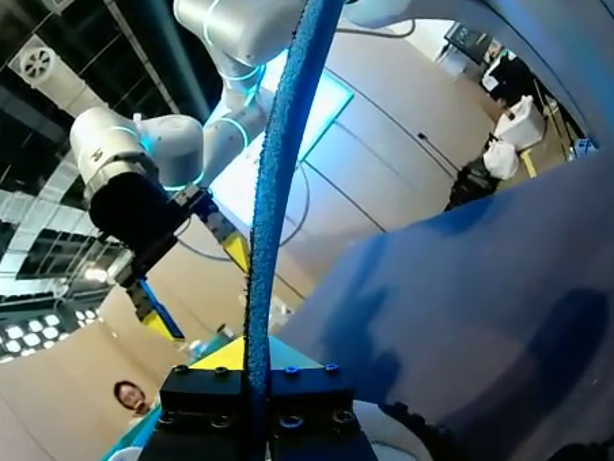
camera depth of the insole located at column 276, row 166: 0.07 m
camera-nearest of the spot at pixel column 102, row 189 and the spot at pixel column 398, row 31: the spot at pixel column 102, row 189
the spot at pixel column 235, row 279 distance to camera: 2.20 m
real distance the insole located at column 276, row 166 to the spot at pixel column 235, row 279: 2.24 m
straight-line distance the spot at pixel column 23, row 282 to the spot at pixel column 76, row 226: 1.95 m
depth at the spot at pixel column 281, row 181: 0.07 m
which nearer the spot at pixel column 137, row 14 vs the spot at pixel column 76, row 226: the spot at pixel column 137, row 14
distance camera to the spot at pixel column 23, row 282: 3.97 m
